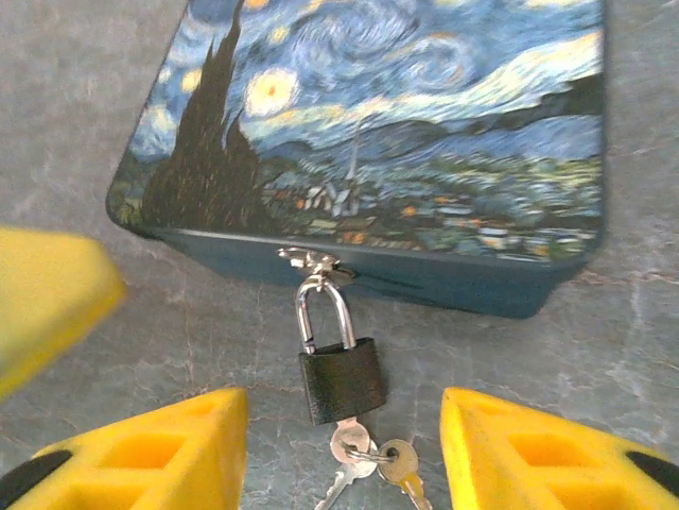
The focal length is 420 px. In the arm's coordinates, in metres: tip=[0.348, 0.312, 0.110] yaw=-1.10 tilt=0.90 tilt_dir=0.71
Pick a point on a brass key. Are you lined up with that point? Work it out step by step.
Brass key: at (395, 463)
Going straight down, the gripper lands at: (406, 418)
Gap right in the picture ≈ -0.005 m
Gap up in the picture ≈ -0.017 m
Picture right, in the arm's axes = (cos(yaw), sin(yaw)) = (cos(-1.10), sin(-1.10)) = (0.454, -0.891)
Picture up, in the arm's axes = (-sin(yaw), cos(yaw)) = (0.891, 0.454)
Move = gap right · picture right + gap up · picture up = -0.005 · (0.454, -0.891) + (-0.017) · (0.891, 0.454) = (-0.017, -0.003) m
New position = tip + move = (0.348, 0.312) + (-0.017, -0.003) = (0.331, 0.309) m
Distance to move = √((-0.017)² + (-0.003)²) = 0.017 m
Lined up (within 0.02 m)? 0.017 < 0.02, so yes
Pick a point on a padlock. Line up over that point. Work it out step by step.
Padlock: at (342, 378)
Going straight down, the gripper lands at: (406, 418)
Gap right in the picture ≈ -0.020 m
Gap up in the picture ≈ 0.015 m
Picture right, in the arm's axes = (cos(yaw), sin(yaw)) = (cos(-1.10), sin(-1.10)) = (0.454, -0.891)
Picture up, in the arm's axes = (-sin(yaw), cos(yaw)) = (0.891, 0.454)
Move = gap right · picture right + gap up · picture up = -0.020 · (0.454, -0.891) + 0.015 · (0.891, 0.454) = (0.004, 0.025) m
New position = tip + move = (0.348, 0.312) + (0.004, 0.025) = (0.352, 0.337) m
Distance to move = √(0.004² + 0.025²) = 0.025 m
Lined up already (within 0.02 m)? 0.025 ≥ 0.02, so no
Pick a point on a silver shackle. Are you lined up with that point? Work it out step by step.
Silver shackle: at (324, 308)
Going straight down, the gripper lands at: (406, 418)
Gap right in the picture ≈ -0.036 m
Gap up in the picture ≈ 0.050 m
Picture right, in the arm's axes = (cos(yaw), sin(yaw)) = (cos(-1.10), sin(-1.10)) = (0.454, -0.891)
Picture up, in the arm's axes = (-sin(yaw), cos(yaw)) = (0.891, 0.454)
Move = gap right · picture right + gap up · picture up = -0.036 · (0.454, -0.891) + 0.050 · (0.891, 0.454) = (0.028, 0.055) m
New position = tip + move = (0.348, 0.312) + (0.028, 0.055) = (0.376, 0.367) m
Distance to move = √(0.028² + 0.055²) = 0.062 m
Lined up (within 0.02 m)? 0.062 ≥ 0.02, so no
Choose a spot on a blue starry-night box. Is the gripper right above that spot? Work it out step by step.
Blue starry-night box: at (371, 139)
Going straight down, the gripper lands at: (406, 418)
Gap right in the picture ≈ 0.006 m, after correcting for the viewing angle (in raw pixels, the point is left of the landing spot)
Gap up in the picture ≈ 0.084 m
Picture right, in the arm's axes = (cos(yaw), sin(yaw)) = (cos(-1.10), sin(-1.10)) = (0.454, -0.891)
Picture up, in the arm's axes = (-sin(yaw), cos(yaw)) = (0.891, 0.454)
Move = gap right · picture right + gap up · picture up = 0.006 · (0.454, -0.891) + 0.084 · (0.891, 0.454) = (0.078, 0.033) m
New position = tip + move = (0.348, 0.312) + (0.078, 0.033) = (0.426, 0.345) m
Distance to move = √(0.078² + 0.033²) = 0.085 m
Lined up (within 0.02 m)? 0.085 ≥ 0.02, so no
